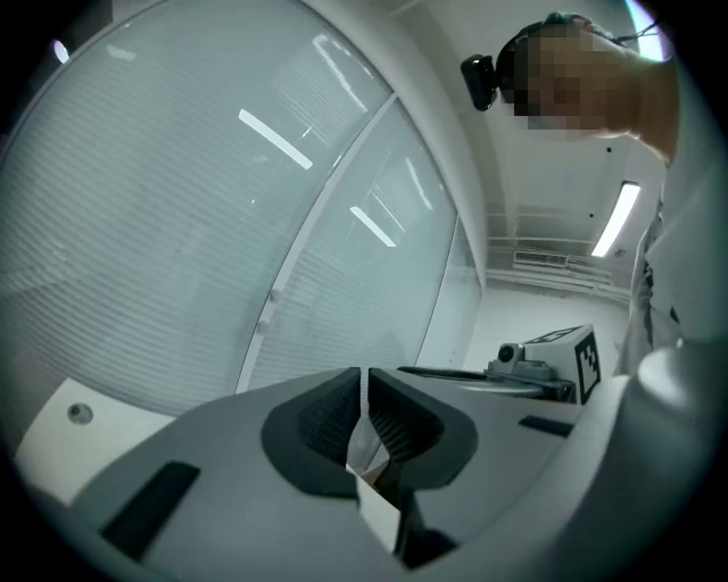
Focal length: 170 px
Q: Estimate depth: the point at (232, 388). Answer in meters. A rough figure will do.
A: 0.39 meters.
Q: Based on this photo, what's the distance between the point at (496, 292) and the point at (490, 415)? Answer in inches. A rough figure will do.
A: 130 inches.
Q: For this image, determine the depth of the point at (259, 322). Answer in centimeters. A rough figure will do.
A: 43 centimeters.
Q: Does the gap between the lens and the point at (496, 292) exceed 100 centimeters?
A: Yep.
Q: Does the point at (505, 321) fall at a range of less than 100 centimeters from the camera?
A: Nope.
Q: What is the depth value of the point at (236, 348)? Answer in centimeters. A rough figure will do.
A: 40 centimeters.
